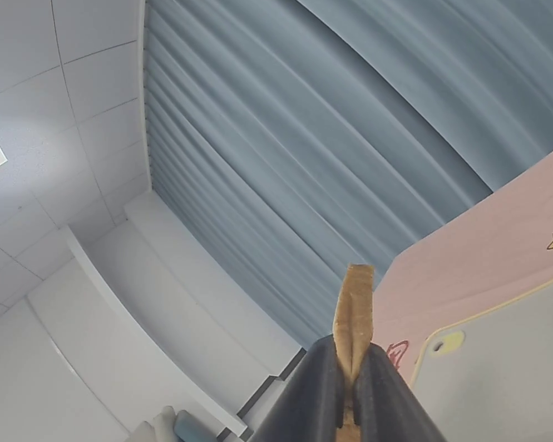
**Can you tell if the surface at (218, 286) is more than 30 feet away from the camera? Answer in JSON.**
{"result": false}

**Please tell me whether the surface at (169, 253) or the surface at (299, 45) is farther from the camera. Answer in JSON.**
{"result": "surface at (169, 253)"}

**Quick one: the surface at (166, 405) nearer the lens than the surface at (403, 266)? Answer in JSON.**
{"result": false}

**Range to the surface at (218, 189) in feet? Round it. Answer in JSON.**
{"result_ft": 8}

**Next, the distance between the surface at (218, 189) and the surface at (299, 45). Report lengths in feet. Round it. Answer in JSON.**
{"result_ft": 5}

